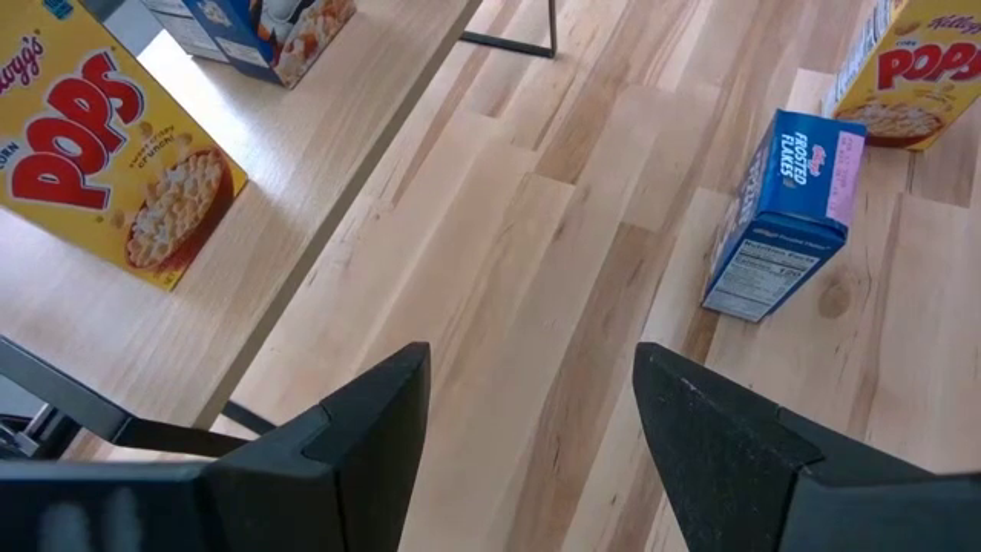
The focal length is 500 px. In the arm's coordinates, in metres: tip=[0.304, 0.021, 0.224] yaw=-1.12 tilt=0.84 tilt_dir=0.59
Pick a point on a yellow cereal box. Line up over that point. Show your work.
Yellow cereal box: pixel (120, 177)
Spot straight below the gripper: (568, 480)
Error right in the image ≈ -0.169 m
Error up in the image ≈ 0.096 m
Image right, in the arm's axes = (cos(yaw), sin(yaw)) = (cos(-1.12), sin(-1.12)) = (0.436, -0.900)
Image up, in the arm's axes = (-sin(yaw), cos(yaw)) = (0.900, 0.436)
Move = error right × image right + error up × image up = -0.169 × (0.436, -0.900) + 0.096 × (0.900, 0.436) = (0.013, 0.194) m
Target = tip + move = (0.304, 0.021) + (0.013, 0.194) = (0.317, 0.215) m
Length of the move = √(0.013² + 0.194²) = 0.194 m
Lined up before the move (within 0.02 m)? 0.194 ≥ 0.02, so no
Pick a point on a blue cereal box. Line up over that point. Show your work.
Blue cereal box: pixel (788, 215)
Spot straight below the gripper: (568, 480)
Error right in the image ≈ 0.114 m
Error up in the image ≈ 0.102 m
Image right, in the arm's axes = (cos(yaw), sin(yaw)) = (cos(-1.12), sin(-1.12)) = (0.436, -0.900)
Image up, in the arm's axes = (-sin(yaw), cos(yaw)) = (0.900, 0.436)
Move = error right × image right + error up × image up = 0.114 × (0.436, -0.900) + 0.102 × (0.900, 0.436) = (0.142, -0.058) m
Target = tip + move = (0.304, 0.021) + (0.142, -0.058) = (0.446, -0.037) m
Length of the move = √(0.142² + (-0.058)²) = 0.153 m
Lined up before the move (within 0.02 m)? 0.153 ≥ 0.02, so no
